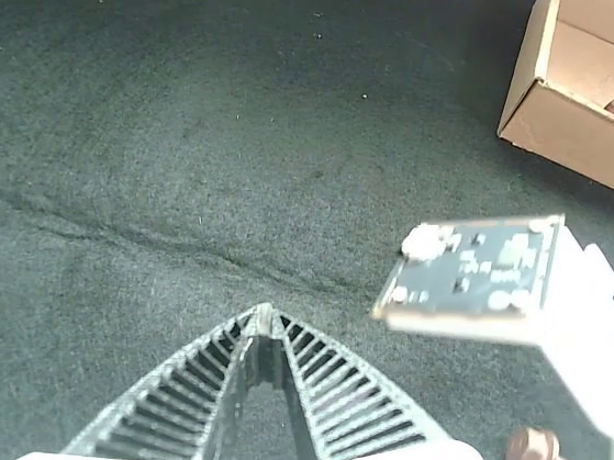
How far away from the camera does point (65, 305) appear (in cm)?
22.3

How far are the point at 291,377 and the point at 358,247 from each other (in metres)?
0.16

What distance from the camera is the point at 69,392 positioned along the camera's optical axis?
0.671 ft

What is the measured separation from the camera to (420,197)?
29.0 cm

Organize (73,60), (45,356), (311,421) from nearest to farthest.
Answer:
(311,421)
(45,356)
(73,60)

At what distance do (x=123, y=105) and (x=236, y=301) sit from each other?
13.5cm

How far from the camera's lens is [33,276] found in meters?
0.23

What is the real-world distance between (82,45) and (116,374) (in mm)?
205

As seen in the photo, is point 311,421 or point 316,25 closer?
point 311,421

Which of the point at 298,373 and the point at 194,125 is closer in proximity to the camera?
the point at 298,373

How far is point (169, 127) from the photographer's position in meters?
0.28

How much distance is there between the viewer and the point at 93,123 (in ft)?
0.91

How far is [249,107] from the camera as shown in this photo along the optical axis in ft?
0.98

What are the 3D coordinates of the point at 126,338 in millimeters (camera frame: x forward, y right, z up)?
(217, -79, -48)

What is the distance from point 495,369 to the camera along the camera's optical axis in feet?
0.80

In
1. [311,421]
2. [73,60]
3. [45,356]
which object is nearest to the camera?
[311,421]

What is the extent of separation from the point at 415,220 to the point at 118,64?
200 mm

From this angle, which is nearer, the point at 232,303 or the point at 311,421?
the point at 311,421

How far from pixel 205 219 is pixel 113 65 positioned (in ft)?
0.40

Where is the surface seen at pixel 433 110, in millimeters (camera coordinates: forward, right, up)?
(331, 84, 79)

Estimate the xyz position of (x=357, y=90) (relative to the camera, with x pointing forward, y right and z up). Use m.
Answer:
(0.326, 0.033, 0.091)

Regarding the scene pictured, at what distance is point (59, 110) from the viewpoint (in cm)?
27.7

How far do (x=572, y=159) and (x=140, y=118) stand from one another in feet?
0.88
